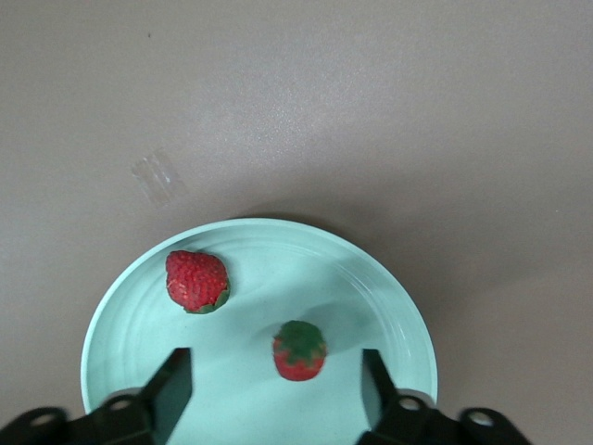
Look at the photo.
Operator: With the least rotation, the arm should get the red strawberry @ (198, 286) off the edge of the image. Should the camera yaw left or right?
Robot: Right.
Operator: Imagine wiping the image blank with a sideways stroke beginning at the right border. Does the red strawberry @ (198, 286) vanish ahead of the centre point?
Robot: No.
